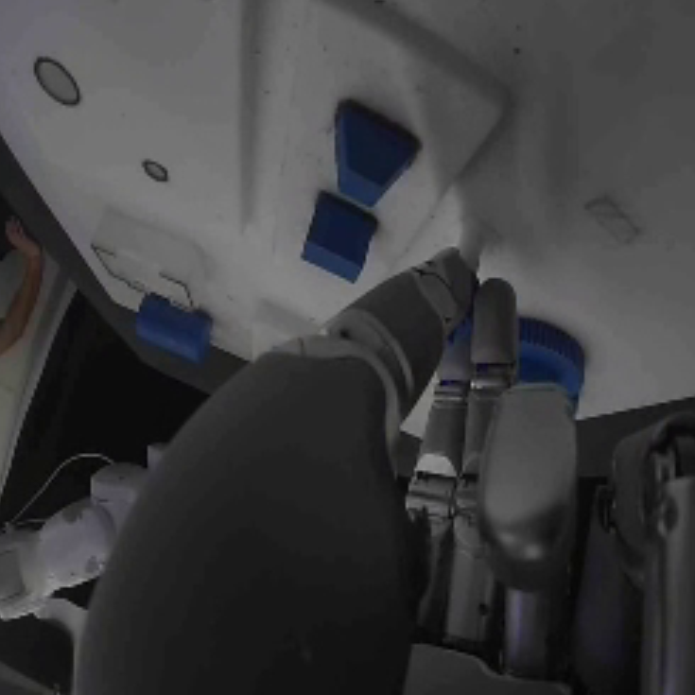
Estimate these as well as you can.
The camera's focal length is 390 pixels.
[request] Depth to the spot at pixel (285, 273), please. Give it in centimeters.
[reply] 19.3
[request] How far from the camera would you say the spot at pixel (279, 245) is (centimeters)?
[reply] 17.0
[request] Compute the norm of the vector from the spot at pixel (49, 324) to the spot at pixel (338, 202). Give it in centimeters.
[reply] 156.8
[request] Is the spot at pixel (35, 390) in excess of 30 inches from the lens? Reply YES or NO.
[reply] YES.
